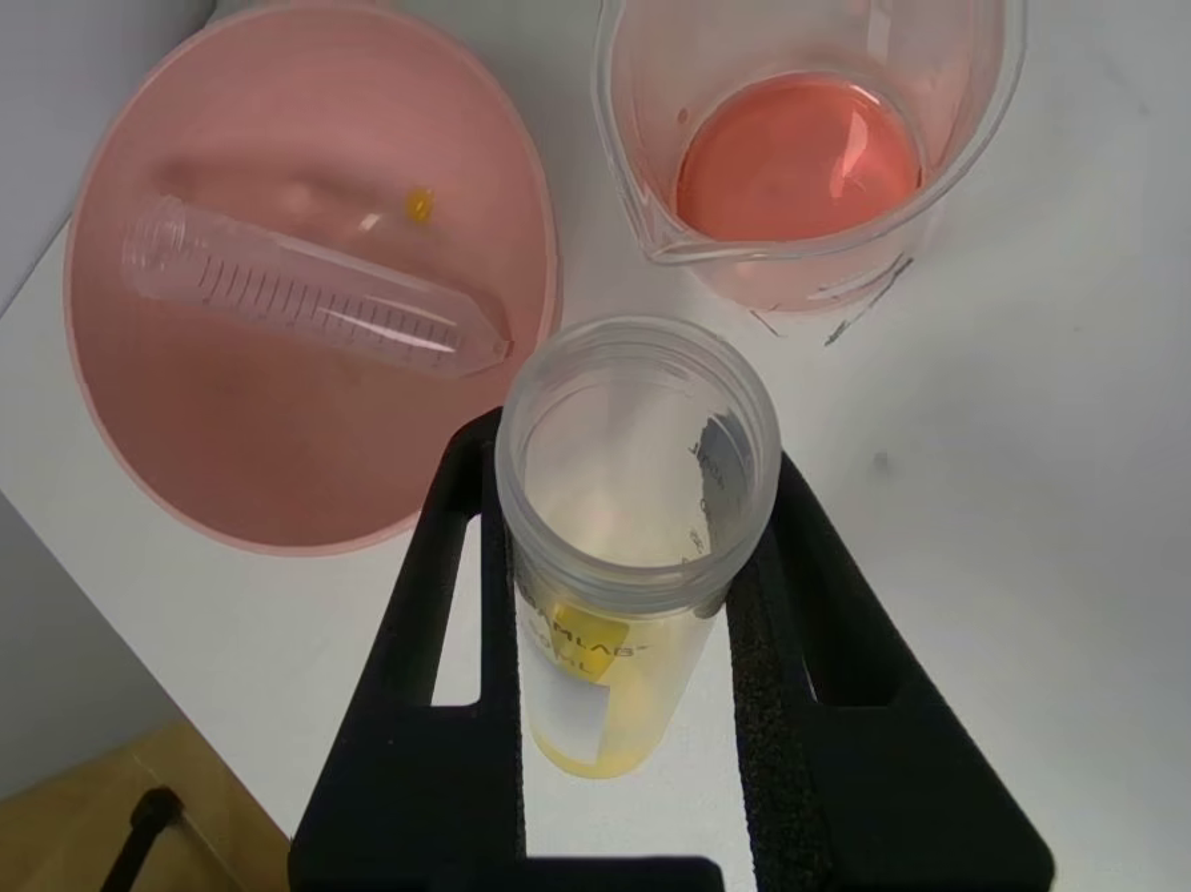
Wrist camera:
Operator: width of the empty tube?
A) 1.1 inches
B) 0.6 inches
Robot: A
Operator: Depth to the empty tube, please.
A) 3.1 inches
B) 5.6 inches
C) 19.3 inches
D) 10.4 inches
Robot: D
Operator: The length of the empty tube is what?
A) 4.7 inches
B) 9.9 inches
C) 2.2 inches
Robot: A
